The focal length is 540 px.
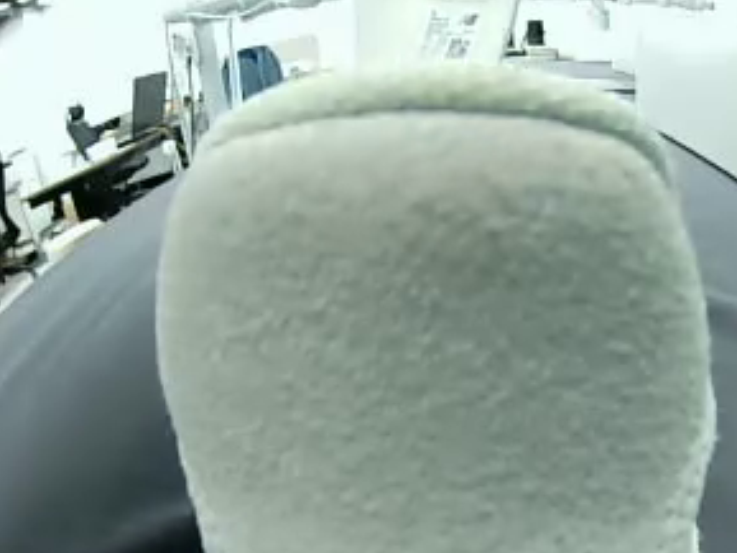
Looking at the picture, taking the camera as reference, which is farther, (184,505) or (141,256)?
(141,256)

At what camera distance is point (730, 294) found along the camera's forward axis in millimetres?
217

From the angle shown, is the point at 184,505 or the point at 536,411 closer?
the point at 536,411

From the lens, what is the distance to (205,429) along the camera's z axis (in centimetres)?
5.9

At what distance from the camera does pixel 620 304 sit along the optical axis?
0.153 ft

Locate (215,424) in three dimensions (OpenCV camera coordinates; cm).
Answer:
(-1.8, 1.6, 5.8)

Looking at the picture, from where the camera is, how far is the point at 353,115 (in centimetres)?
5.4

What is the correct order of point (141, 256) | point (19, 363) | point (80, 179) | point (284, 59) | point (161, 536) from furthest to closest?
point (284, 59) > point (80, 179) > point (141, 256) > point (19, 363) > point (161, 536)

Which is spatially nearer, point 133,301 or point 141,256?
point 133,301

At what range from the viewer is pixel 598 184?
0.047 meters

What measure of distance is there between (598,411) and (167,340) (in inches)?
1.90

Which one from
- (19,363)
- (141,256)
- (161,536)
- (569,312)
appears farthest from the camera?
(141,256)

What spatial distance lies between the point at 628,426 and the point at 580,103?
0.034m

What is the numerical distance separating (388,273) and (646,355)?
0.086 feet

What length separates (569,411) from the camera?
0.156ft

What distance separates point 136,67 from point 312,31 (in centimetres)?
162.7

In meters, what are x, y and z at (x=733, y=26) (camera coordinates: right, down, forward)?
(0.279, -0.229, 0.336)

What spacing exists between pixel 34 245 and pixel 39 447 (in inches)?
190.55

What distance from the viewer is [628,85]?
111.6 cm

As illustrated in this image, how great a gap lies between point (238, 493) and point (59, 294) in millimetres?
437

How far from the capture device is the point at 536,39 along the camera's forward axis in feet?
11.240

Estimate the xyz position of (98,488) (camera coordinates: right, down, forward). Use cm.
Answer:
(-10.9, 7.4, 17.9)

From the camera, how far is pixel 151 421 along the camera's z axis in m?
0.211
